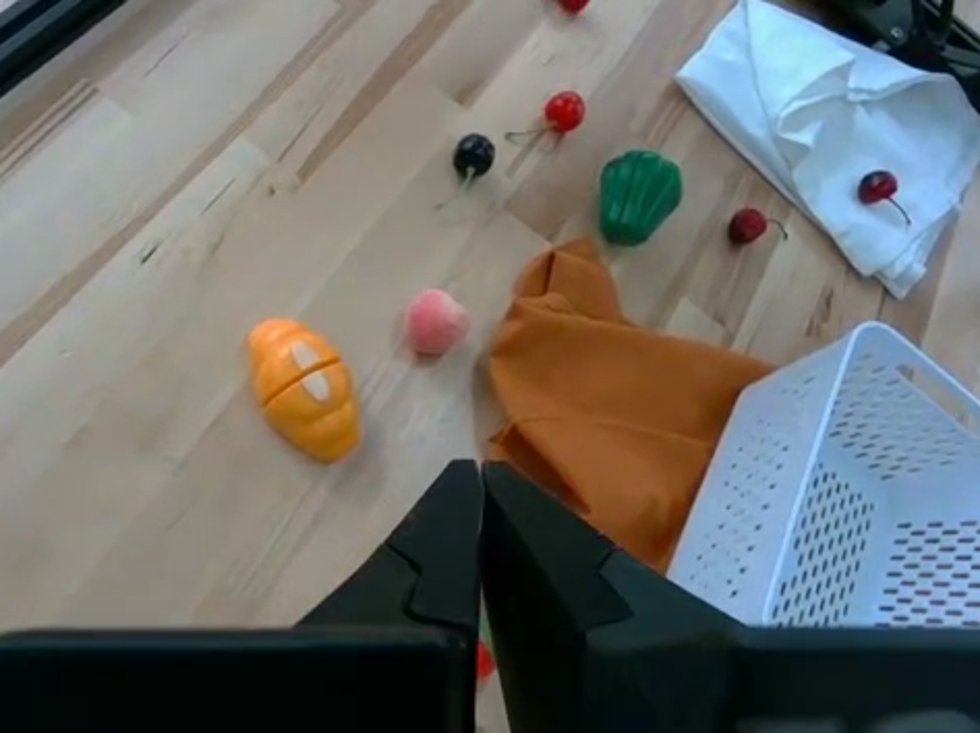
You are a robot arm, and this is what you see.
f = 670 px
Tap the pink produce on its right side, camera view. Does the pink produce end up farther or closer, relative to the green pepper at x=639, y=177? farther
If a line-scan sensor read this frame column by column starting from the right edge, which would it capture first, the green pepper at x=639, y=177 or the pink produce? the green pepper
